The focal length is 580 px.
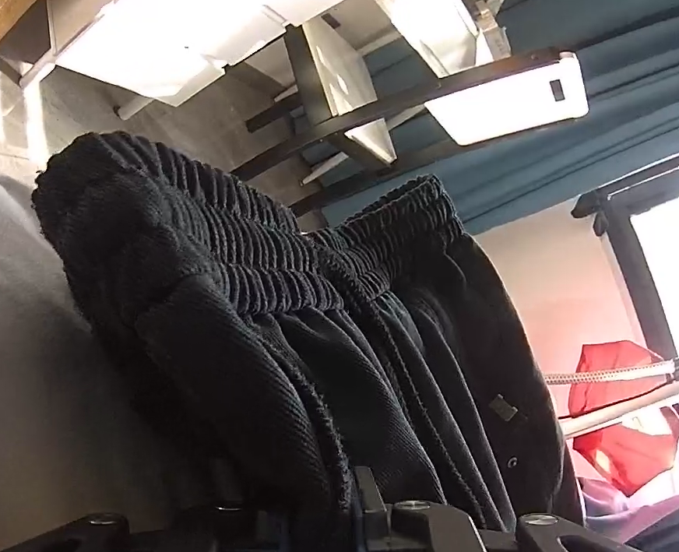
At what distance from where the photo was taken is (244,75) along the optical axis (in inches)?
72.23

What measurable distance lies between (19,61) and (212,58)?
0.400 m

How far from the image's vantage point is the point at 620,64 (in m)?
1.647

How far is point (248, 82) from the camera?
1.866 m

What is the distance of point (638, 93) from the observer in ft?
5.234

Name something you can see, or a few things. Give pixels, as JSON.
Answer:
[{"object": "ribbed elastic waistband", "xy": [239, 258]}, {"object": "black trousers", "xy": [285, 344]}]

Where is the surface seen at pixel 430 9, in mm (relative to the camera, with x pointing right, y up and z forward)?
(205, 603, 1212)

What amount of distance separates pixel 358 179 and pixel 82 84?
768mm

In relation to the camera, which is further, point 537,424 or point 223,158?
point 223,158

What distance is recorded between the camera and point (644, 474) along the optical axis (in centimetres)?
130.5

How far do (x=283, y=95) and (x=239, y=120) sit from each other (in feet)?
0.993

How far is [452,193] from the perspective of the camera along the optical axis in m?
1.808

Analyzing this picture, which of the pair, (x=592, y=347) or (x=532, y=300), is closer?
(x=592, y=347)

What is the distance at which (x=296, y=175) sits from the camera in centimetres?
186.1

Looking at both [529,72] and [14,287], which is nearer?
[14,287]

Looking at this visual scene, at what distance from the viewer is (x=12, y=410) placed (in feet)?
0.433

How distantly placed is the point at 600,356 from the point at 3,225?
156.2cm

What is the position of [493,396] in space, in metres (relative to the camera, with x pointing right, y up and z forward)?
(0.116, -0.089, 0.422)
